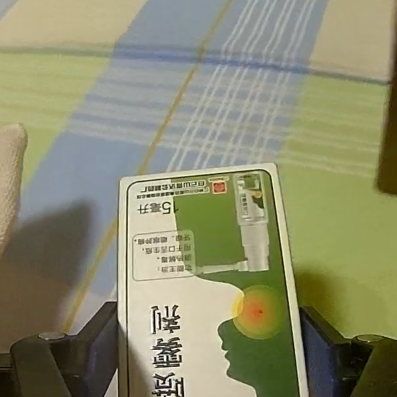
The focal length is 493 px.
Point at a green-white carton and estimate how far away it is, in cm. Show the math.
Location: (212, 303)
Edges: (118, 310), (297, 306)
Span in pixels = sqrt((297 - 118)^2 + (310 - 306)^2) = 179 px
Actual span ≈ 4.9 cm
Distance = focal length * actual span / span in pixels = 493 * 4.9 / 179 = 13.5 cm
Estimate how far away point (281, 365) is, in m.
0.121
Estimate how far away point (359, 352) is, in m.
0.098
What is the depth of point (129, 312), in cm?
13.2
